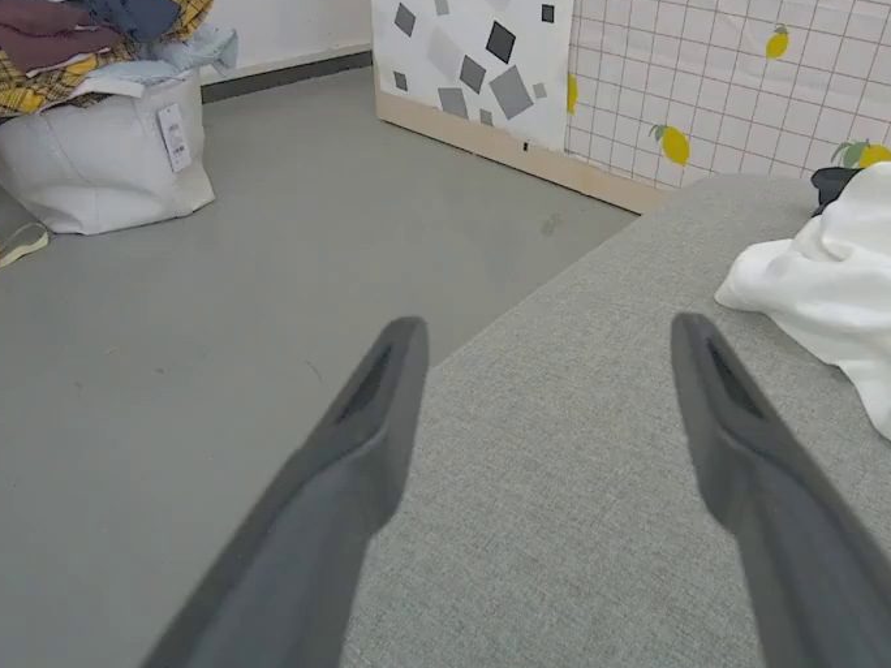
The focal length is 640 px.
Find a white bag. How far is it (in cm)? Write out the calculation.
Pixel: (97, 163)
Opposite edges: (88, 105), (117, 230)
Apparent size = sqrt((117 - 88)^2 + (230 - 105)^2) = 128 px
Actual size: about 22.4 cm
Distance from the camera = focal length * actual size / apparent size = 640 * 22.4 / 128 = 112.0 cm
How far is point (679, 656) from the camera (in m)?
0.20
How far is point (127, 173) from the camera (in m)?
1.07
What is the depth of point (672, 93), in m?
1.11
